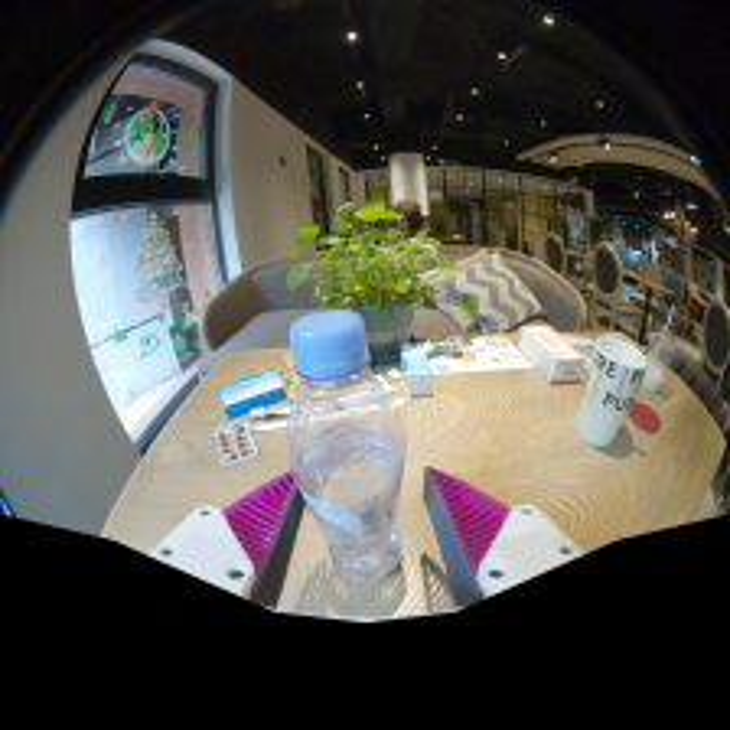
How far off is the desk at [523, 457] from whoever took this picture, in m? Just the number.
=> 0.296
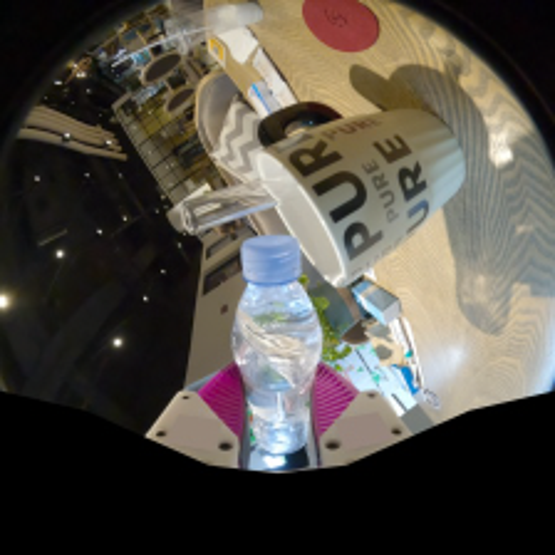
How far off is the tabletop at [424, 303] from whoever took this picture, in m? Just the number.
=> 0.255
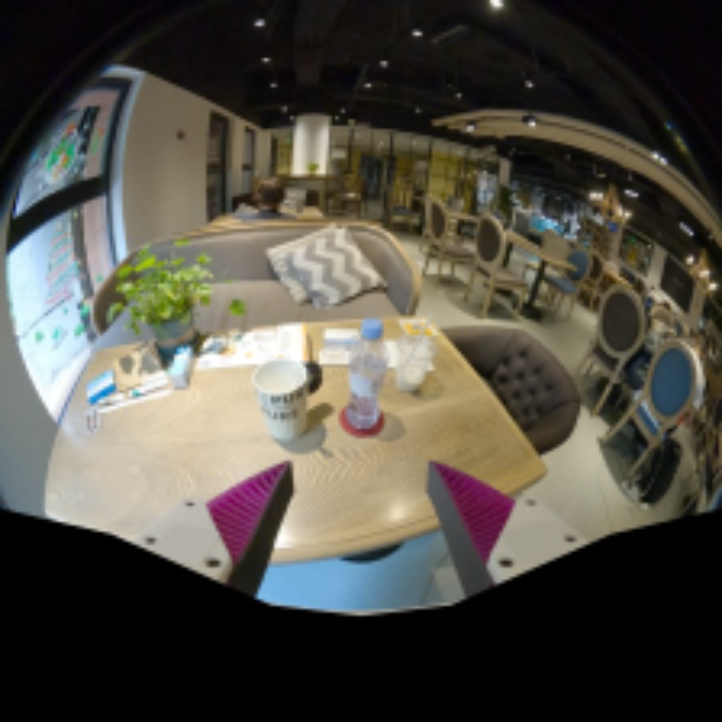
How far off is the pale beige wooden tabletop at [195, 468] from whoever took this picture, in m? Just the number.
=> 0.408
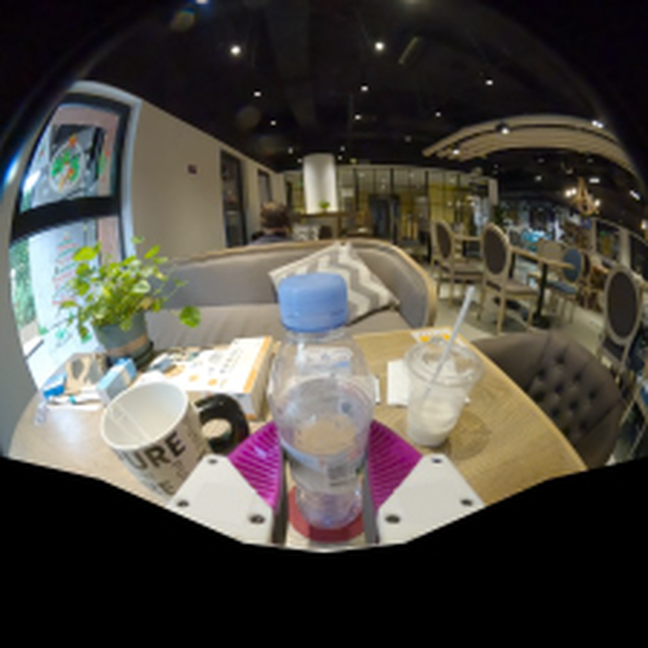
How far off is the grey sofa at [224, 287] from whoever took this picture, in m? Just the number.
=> 1.391
